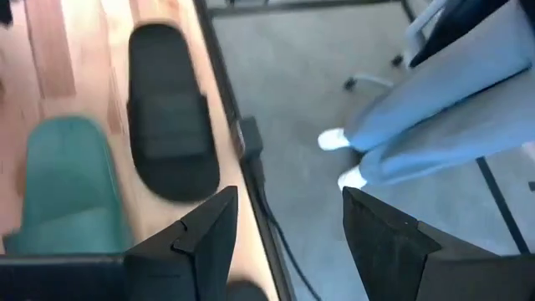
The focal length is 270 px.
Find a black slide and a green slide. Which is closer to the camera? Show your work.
Black slide: at (171, 139), depth: about 31.1 cm
Green slide: at (75, 222), depth: about 25.2 cm
Depths: 25.2 < 31.1
Closer: green slide
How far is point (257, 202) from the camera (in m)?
0.371
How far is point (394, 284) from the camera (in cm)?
7.0
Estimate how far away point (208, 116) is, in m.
0.337
